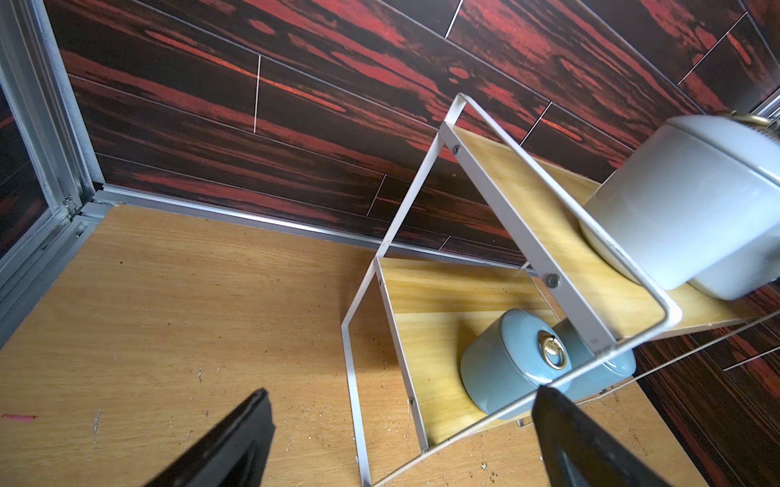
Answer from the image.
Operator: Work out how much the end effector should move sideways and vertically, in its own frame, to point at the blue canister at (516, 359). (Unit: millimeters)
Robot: 96 to the right, 92 down
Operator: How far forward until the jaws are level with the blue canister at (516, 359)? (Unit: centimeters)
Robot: 10.0
